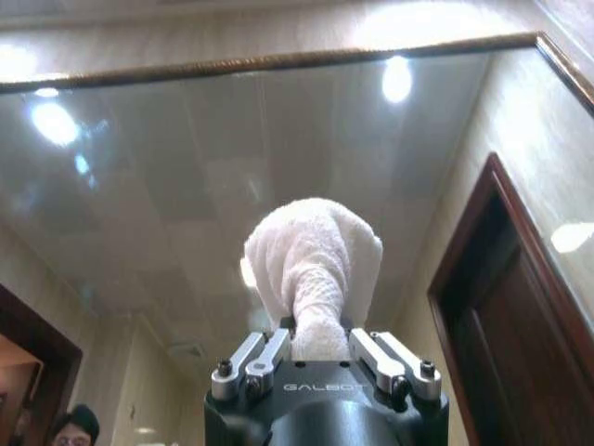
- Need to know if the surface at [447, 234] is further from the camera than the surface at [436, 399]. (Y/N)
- Y
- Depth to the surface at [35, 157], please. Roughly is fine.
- 1081 millimetres
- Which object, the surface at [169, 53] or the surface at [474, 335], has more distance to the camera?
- the surface at [474, 335]
